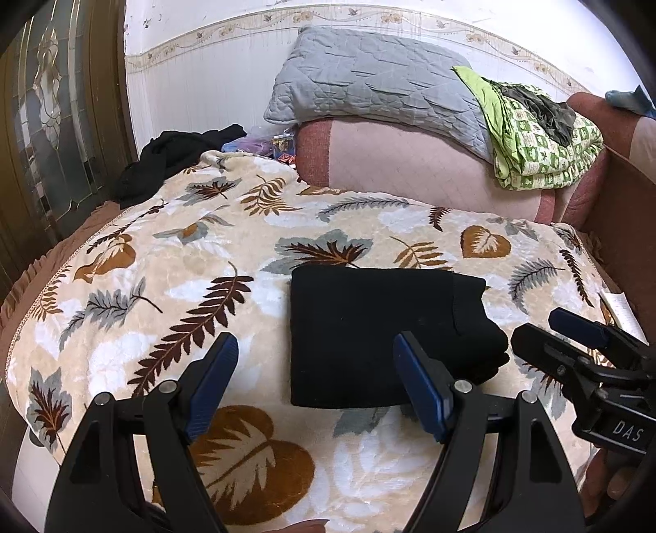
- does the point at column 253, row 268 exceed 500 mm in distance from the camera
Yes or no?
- No
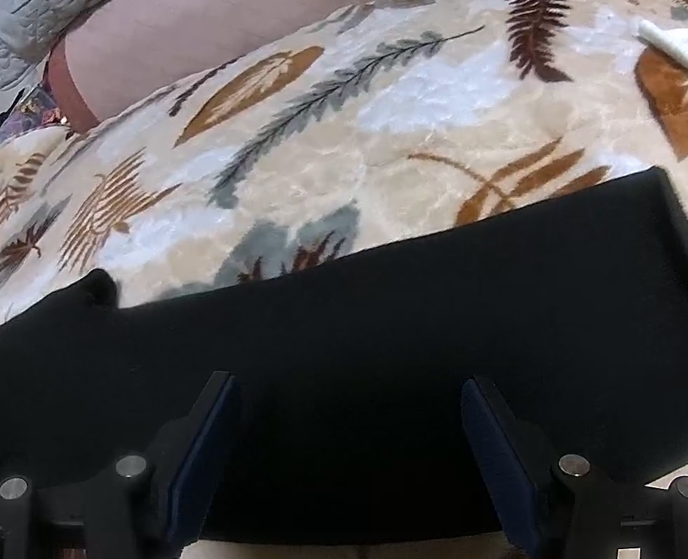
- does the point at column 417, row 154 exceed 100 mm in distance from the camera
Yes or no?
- Yes
